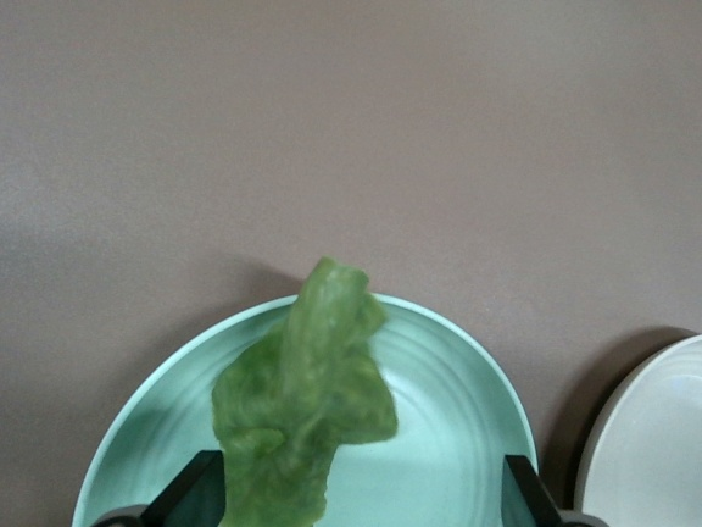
For a straight-on approach to the mint plate seen at column 451, row 487, what lateral and vertical repositioning does the gripper need first? Report lengths in centimetres. Answer: 4 centimeters right / 4 centimeters down.
Please estimate how far the wrinkly green lettuce seen at column 299, row 421 lies ahead of the gripper tips along its pointing axis. Report lengths in centimetres. Answer: 1 centimeter.
Checking alignment with the wrinkly green lettuce seen at column 299, row 421: does the arm go left or right? Answer: Left.
how far ahead along the gripper direction is the mint plate seen at column 451, row 487
Report lengths in centimetres. Answer: 7 centimeters.
wrist camera: gripper needs up or down to point at the wrinkly green lettuce seen at column 299, row 421? Answer: Up.
